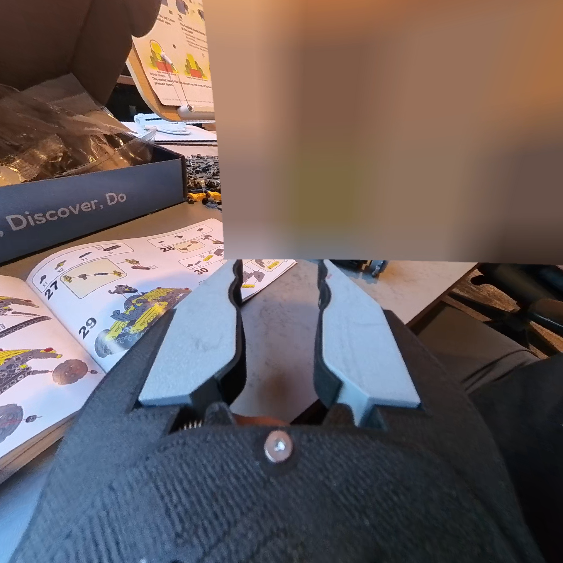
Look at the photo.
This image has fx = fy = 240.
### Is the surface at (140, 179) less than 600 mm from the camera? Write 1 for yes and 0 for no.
1

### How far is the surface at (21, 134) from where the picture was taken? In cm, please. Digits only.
19.1

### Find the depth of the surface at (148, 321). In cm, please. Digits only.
14.9

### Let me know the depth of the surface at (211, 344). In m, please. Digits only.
0.078

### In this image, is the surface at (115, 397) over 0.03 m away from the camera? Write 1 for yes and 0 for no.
1

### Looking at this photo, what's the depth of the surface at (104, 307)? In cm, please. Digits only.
15.3

